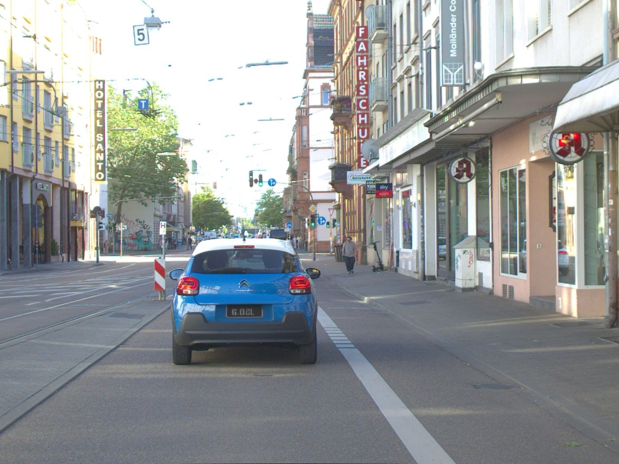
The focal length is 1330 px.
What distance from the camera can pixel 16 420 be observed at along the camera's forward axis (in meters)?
10.8

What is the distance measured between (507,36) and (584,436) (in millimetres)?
19593

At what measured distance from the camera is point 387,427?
1054 cm

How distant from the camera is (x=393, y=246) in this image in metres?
61.4

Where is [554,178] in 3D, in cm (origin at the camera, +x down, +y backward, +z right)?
(-100, -2517, 464)

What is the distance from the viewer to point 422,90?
153ft

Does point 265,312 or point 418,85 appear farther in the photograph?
point 418,85

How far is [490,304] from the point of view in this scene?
26.8m

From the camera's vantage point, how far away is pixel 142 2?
1020 inches

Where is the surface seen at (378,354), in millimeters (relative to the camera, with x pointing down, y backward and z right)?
(1575, -17196, 896)

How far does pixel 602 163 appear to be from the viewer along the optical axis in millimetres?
21537

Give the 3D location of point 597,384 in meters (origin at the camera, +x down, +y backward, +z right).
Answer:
(1.51, -13.27, 2.87)

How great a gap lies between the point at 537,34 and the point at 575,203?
4341 millimetres

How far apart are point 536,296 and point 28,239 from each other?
159 ft

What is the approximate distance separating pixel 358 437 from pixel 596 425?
2014mm

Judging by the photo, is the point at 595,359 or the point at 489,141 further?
the point at 489,141

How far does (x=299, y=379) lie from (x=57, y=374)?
263cm

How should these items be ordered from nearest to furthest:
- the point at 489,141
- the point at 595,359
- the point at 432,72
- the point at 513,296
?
the point at 595,359 < the point at 513,296 < the point at 489,141 < the point at 432,72

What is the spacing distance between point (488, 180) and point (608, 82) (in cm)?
1480

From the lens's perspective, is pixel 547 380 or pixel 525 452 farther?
pixel 547 380

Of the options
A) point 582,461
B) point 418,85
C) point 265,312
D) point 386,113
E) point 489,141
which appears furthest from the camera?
point 386,113

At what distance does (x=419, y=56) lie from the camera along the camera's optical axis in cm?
4662

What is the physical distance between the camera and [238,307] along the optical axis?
14.6m
